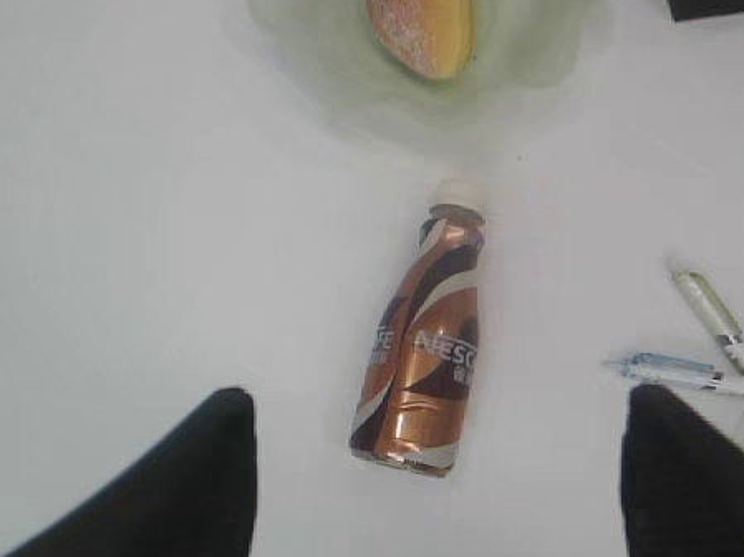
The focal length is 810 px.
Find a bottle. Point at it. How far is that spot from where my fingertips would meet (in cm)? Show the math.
Where the fingertips would meet: pixel (440, 444), depth: about 12.0 cm
Bottle: pixel (421, 363), depth: about 42.1 cm
Ahead = object depth - fingertip depth = 42.1 - 12.0 = 30.1 cm
Right of the fingertips: about -0.4 cm
Down from the fingertips: about 3.8 cm
Straight-line distance = sqrt(ahead^2 + right^2 + down^2) = sqrt(30.1^2 + (-0.4)^2 + 3.8^2) = 30.3 cm
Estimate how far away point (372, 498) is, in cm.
45.9
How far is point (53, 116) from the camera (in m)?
0.522
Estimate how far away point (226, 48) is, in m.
0.538
